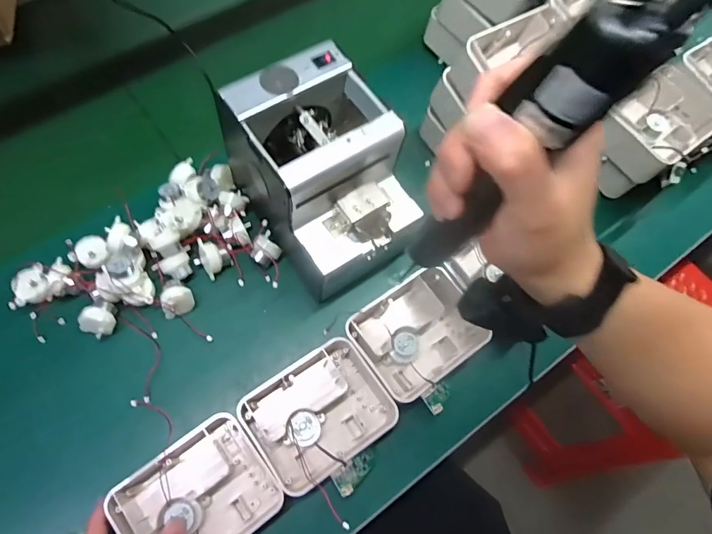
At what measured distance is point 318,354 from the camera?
0.405 meters

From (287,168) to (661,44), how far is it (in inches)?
9.97

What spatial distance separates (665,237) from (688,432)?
41.2cm

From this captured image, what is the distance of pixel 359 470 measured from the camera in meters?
0.376

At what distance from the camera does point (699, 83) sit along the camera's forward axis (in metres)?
0.544

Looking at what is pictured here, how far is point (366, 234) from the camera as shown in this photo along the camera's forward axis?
414 millimetres

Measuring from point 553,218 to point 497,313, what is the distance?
11.2 cm

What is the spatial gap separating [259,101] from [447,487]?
0.460 metres

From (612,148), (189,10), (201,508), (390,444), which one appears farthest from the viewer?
(189,10)

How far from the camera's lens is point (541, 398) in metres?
0.962

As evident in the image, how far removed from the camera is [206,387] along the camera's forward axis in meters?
0.407

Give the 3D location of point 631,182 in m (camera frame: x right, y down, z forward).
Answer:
(0.317, -0.095, 0.530)

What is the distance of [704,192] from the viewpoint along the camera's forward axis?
0.612 metres

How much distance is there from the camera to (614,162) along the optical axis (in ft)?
1.731

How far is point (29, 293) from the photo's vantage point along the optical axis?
396 millimetres

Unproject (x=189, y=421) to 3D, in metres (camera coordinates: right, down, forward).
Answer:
(-0.165, 0.153, 0.388)

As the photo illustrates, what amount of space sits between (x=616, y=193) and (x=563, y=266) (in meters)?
0.376

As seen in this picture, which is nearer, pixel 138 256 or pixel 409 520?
pixel 138 256

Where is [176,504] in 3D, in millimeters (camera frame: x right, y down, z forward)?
(-153, 202, 327)

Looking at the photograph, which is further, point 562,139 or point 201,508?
point 201,508

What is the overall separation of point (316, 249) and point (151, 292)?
0.179 meters

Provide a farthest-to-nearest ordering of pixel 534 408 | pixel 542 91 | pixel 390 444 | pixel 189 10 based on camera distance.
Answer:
pixel 534 408 > pixel 189 10 > pixel 390 444 > pixel 542 91
